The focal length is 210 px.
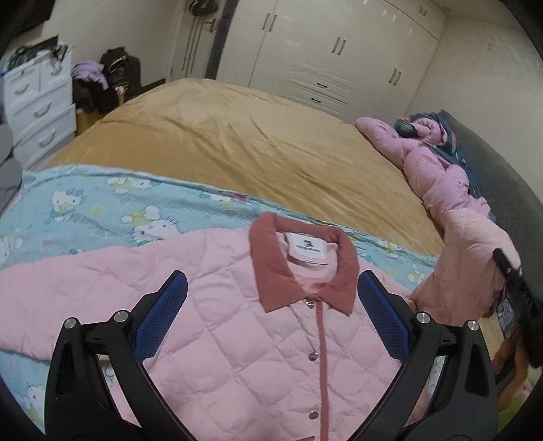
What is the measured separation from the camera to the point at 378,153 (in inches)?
48.12

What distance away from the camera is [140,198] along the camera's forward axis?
0.40 metres

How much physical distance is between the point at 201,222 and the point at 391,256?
518 millimetres

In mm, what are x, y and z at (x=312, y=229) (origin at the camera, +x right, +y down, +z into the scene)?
(93, 30, 465)

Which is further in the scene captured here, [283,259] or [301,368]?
[283,259]

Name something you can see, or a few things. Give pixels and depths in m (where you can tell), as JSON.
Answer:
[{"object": "pink quilted jacket", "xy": [238, 339], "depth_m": 0.258}, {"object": "blue sheet", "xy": [85, 210]}]

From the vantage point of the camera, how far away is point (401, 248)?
567 mm

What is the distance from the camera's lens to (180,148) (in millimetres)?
571

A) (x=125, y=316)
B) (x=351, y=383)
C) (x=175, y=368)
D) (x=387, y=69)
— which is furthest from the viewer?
(x=387, y=69)

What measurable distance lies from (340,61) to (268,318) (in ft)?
8.36

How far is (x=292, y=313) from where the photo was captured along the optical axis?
1.032ft

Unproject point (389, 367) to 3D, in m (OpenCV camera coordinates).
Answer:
(0.220, 0.280, 0.265)

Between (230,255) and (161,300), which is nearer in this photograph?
(161,300)

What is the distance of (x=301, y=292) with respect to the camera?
0.34 metres

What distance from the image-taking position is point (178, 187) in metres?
0.46

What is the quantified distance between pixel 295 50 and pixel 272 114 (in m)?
1.47

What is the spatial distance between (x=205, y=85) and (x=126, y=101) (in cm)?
83.2

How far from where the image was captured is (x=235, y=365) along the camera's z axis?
23.2 cm
